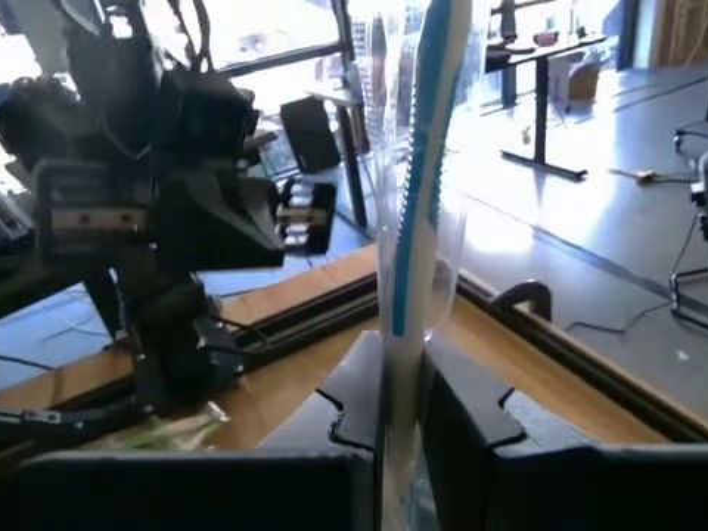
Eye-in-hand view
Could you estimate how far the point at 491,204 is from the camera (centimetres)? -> 272.8 centimeters
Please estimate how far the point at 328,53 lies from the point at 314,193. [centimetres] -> 334.2 centimeters
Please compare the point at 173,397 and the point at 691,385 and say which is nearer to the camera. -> the point at 173,397
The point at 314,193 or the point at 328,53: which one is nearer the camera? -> the point at 314,193
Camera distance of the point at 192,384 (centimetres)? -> 55.1 centimeters
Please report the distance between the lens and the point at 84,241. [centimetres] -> 26.8 centimeters
